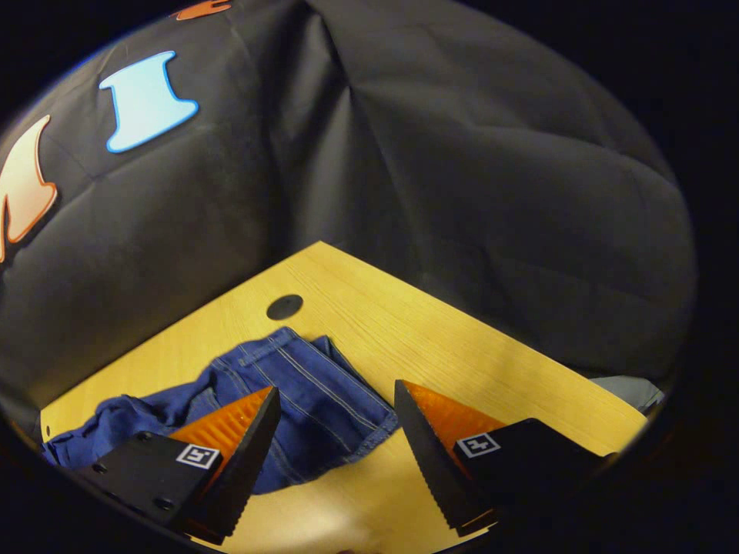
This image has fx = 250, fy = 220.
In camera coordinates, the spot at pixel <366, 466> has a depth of 0.13 meters.
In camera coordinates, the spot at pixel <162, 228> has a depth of 0.29 meters.
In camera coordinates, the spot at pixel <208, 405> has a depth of 0.18 meters.
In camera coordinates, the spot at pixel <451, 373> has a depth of 0.20 meters.
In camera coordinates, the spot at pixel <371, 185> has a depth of 0.53 meters.
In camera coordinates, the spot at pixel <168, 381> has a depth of 0.21 meters.
